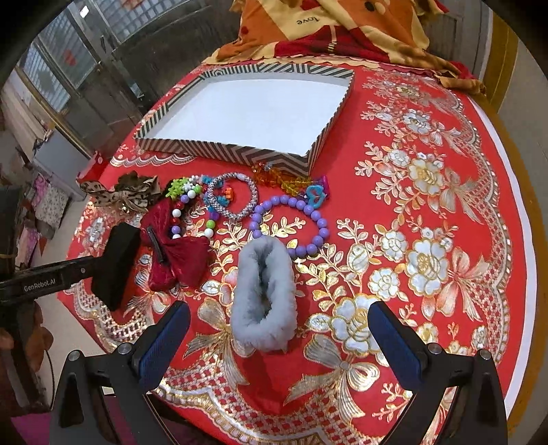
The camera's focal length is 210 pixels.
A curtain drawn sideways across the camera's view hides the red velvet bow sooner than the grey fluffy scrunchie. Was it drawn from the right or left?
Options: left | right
left
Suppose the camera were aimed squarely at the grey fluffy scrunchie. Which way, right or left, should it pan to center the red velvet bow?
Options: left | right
left
